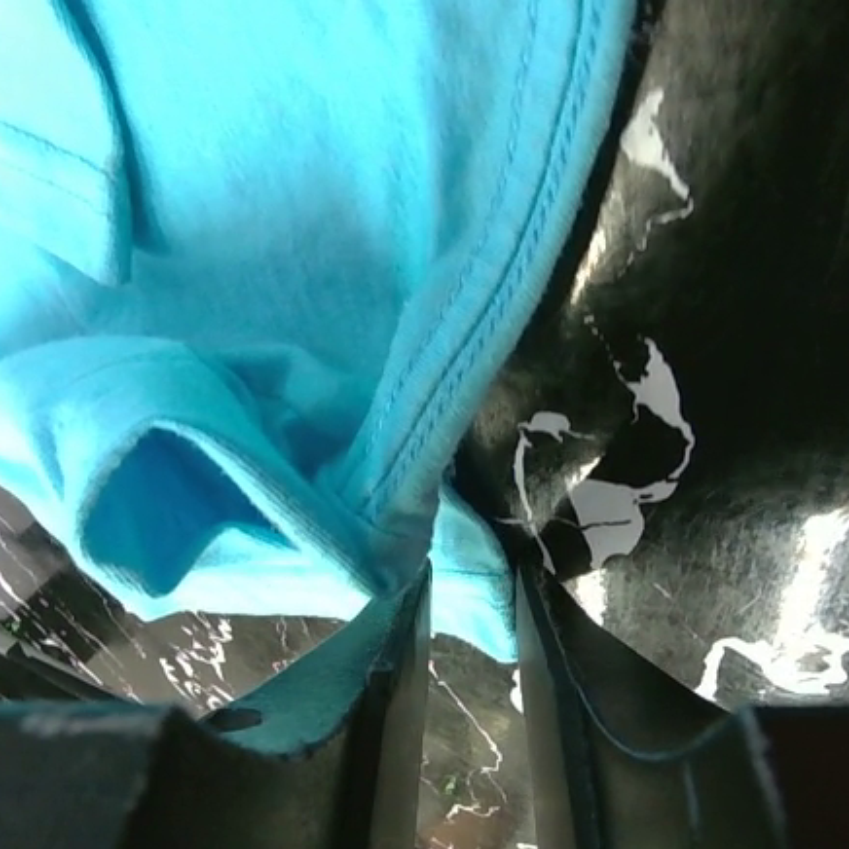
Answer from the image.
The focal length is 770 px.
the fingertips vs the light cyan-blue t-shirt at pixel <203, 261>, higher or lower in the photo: lower
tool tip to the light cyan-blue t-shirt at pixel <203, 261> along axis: 2.8 centimeters
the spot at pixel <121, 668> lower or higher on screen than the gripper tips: lower
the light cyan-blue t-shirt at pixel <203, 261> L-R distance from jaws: 4.5 centimeters left
